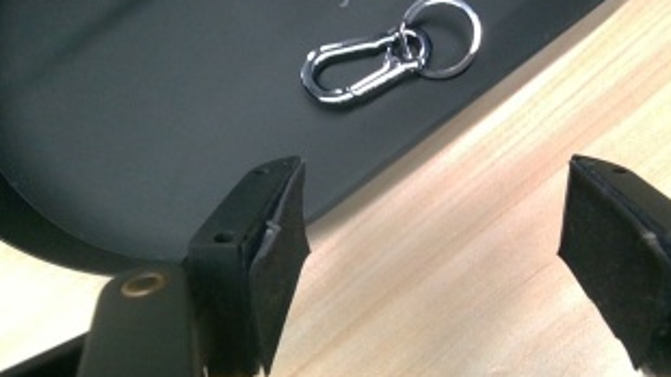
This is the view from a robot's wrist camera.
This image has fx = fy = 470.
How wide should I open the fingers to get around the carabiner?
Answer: about 2 cm
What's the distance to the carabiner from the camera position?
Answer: about 17 cm
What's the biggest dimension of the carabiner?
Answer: about 5 cm
